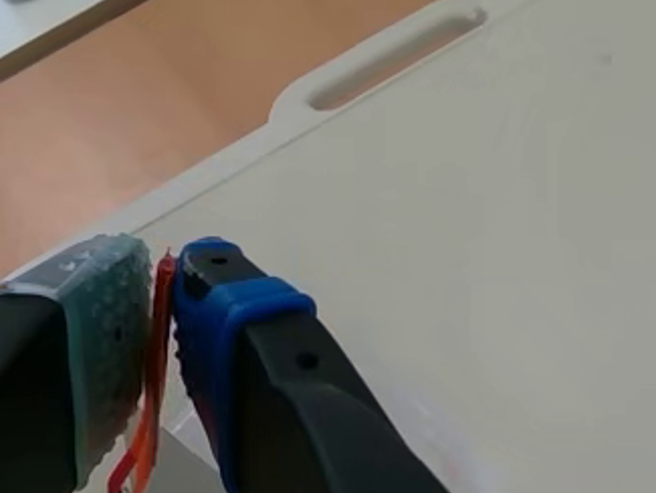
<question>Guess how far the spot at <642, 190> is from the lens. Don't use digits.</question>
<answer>Thirty-five centimetres.</answer>
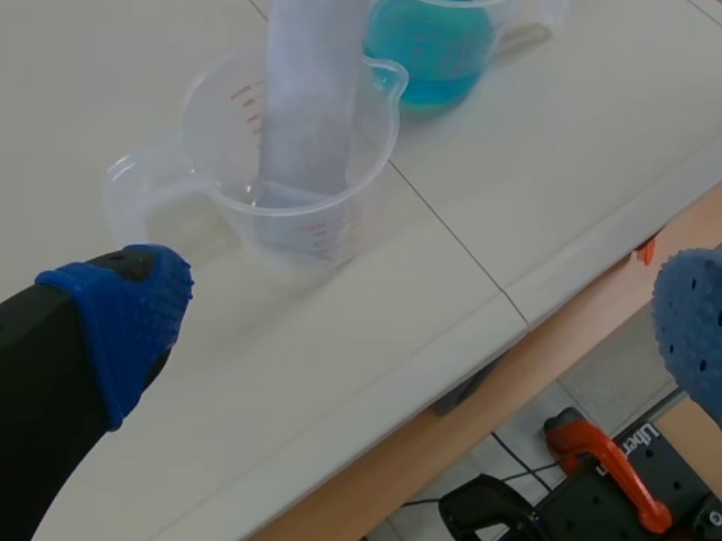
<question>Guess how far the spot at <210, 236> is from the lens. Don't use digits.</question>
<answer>Thirty-three centimetres.</answer>
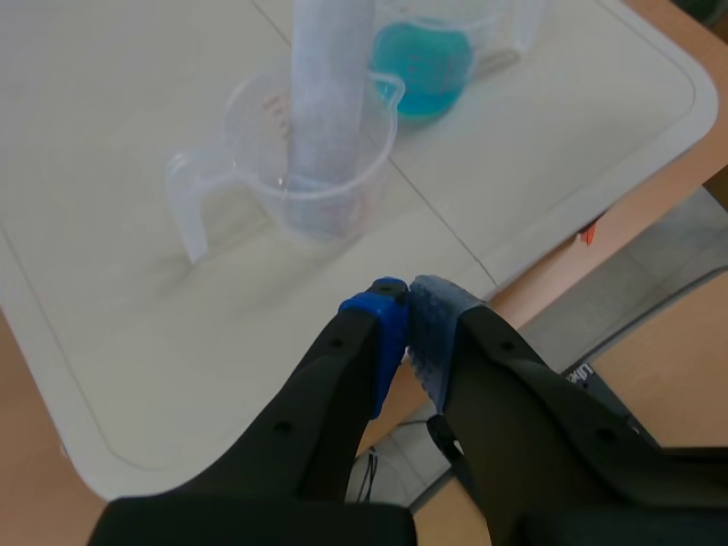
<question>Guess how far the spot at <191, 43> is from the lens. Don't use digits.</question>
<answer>Thirty-eight centimetres.</answer>
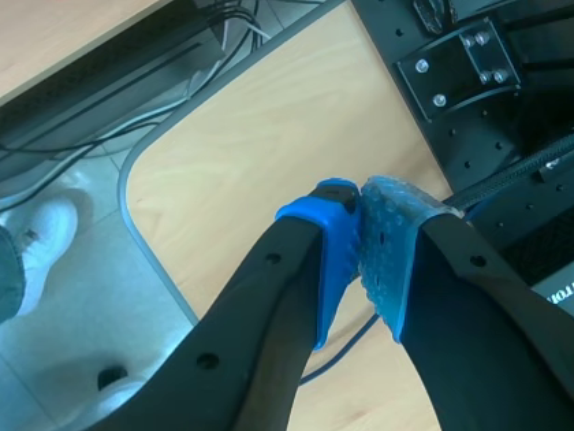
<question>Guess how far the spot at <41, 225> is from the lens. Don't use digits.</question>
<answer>One hundred nine centimetres.</answer>
